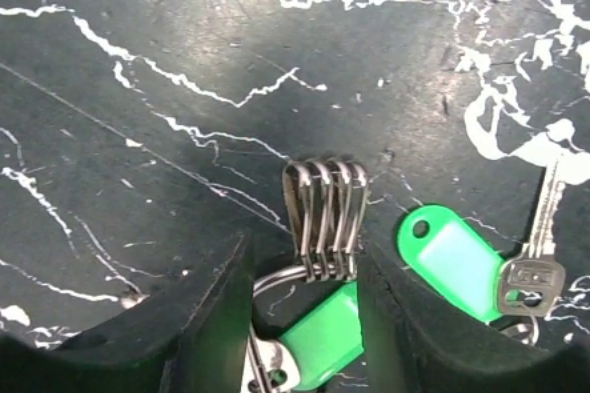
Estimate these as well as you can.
Question: Would nudging the silver key near [281, 375] leftward in the camera's view give it more room from the green tag near [441, 248]?
1. yes 2. no
Answer: 1

Question: If you cut the picture in two and binned the half without the green tag near [441, 248], which half, right or left, did you bin?
1. left 2. right
Answer: 1

Question: If a loop walks image rows from top to bottom, which of the green tag near [441, 248] or the silver key near [281, 375] does it hit first?
1. the silver key 2. the green tag
Answer: 2

